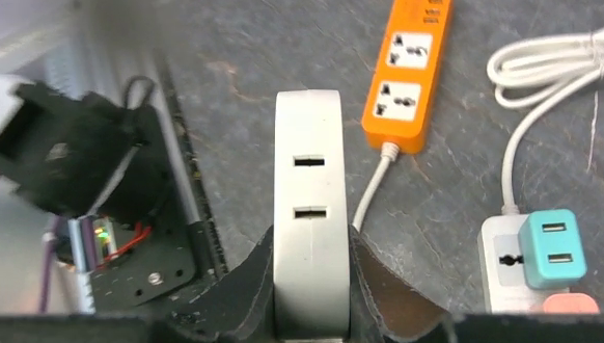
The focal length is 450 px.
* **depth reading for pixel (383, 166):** 363 millimeters
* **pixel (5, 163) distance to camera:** 288 millimeters
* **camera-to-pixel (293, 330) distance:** 100 millimeters
